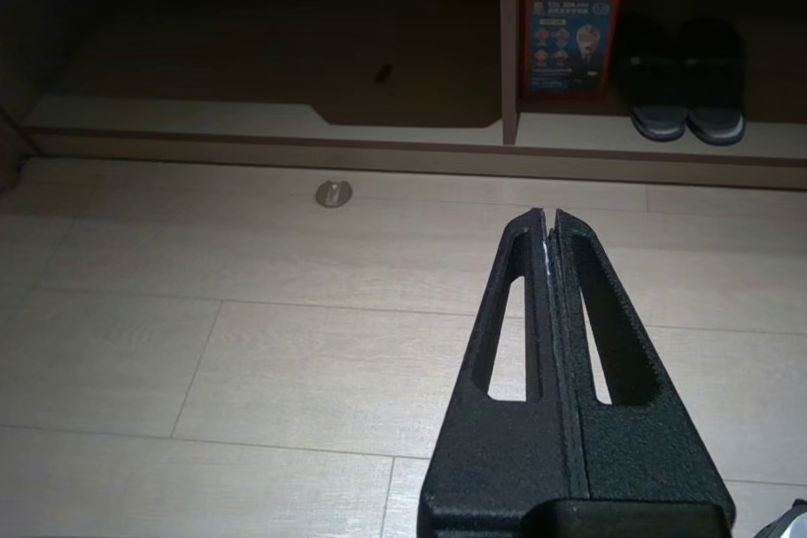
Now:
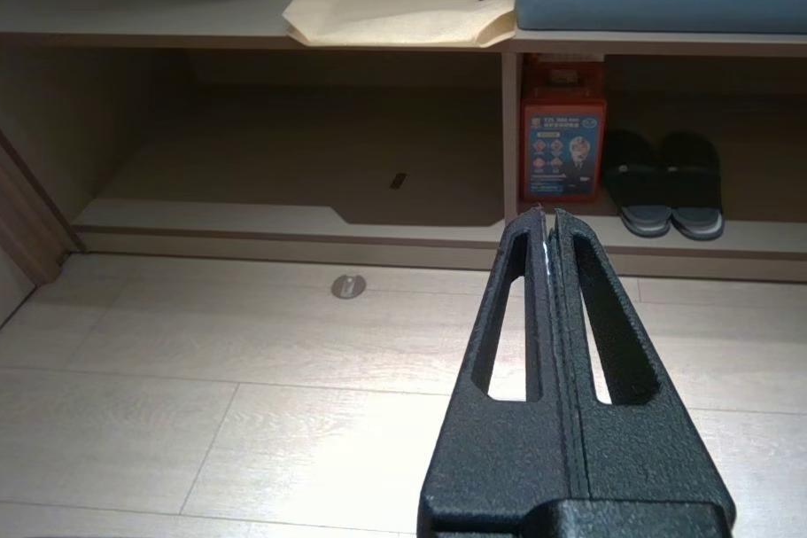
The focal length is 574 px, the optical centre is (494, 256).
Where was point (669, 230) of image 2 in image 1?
[684, 133]
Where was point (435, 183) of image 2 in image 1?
[425, 77]
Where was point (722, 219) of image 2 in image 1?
[743, 121]
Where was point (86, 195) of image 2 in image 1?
[34, 91]
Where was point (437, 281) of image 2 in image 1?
[429, 188]
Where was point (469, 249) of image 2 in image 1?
[464, 153]
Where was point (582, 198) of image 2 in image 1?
[589, 95]
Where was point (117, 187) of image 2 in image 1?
[69, 81]
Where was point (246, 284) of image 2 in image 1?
[223, 192]
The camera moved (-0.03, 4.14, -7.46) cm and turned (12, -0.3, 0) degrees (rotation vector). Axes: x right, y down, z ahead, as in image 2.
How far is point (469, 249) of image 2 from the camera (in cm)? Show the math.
Same point in image 1: (464, 153)
Lens distortion: small
With the camera's turn undone = (464, 153) rotated by (-12, 0.3, 0) degrees = (467, 274)
Shift in y = 274 - 249 = 25 px
Pixels from centre = 274 - 256 = 18 px
Depth = (focal length · move down - pixels from centre · move ahead) / shift = (574 · 4.14 - 18 · (-7.46)) / 25 = (2376.36 - (-134.28)) / 25 = 2510.64 / 25 = 100.4 cm
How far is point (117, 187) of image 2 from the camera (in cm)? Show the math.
Same point in image 1: (69, 81)
Lens distortion: small
With the camera's turn undone = (69, 81) rotated by (-12, 0.3, 0) degrees = (90, 207)
Shift in x = 90 - 117 = -27 px
Pixels from centre = 90 - 494 = -404 px
Depth = (focal length · move right - pixels from centre · move ahead) / shift = (574 · (-0.03) - (-404) · (-7.46)) / (-27) = (-17.22 - 3013.84) / (-27) = -3031.06 / (-27) = 112.3 cm
